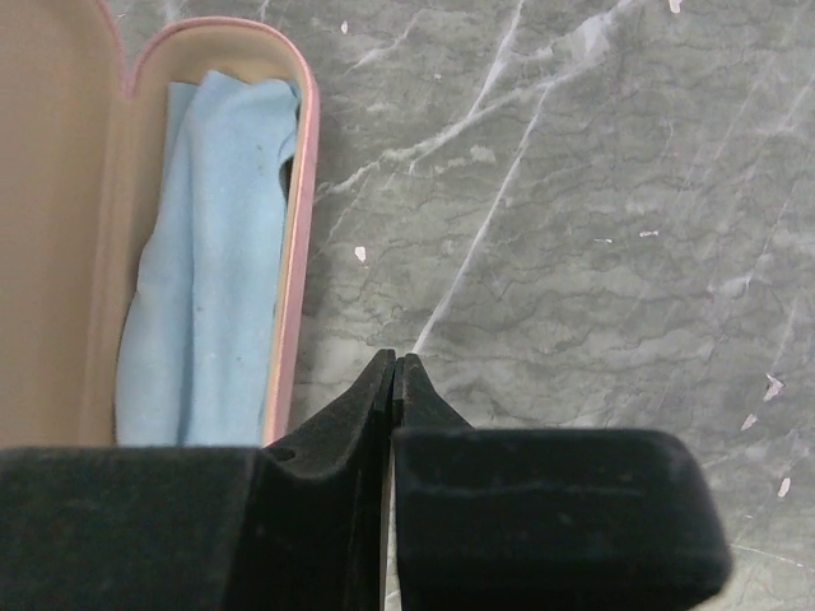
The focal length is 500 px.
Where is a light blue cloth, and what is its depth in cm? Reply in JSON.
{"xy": [196, 340], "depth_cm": 16.0}
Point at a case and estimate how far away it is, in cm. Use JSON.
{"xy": [80, 120], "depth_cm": 14.6}
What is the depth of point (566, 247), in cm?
17.9
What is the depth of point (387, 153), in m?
0.171
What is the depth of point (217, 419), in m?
0.167
